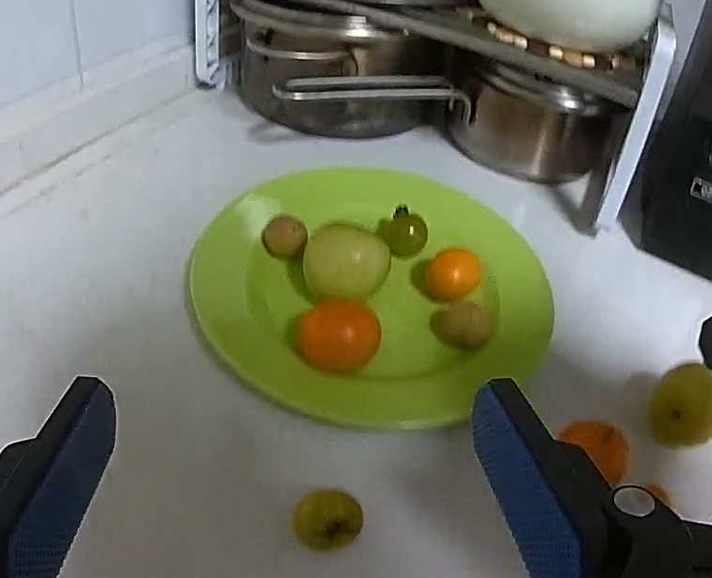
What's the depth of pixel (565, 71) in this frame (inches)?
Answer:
14.1 in.
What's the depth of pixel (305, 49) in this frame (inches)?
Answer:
16.8 in.
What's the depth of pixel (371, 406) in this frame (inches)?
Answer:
11.1 in.
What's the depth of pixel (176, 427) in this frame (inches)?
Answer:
10.8 in.
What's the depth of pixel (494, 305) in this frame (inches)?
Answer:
13.8 in.
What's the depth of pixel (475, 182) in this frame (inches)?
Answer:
18.4 in.
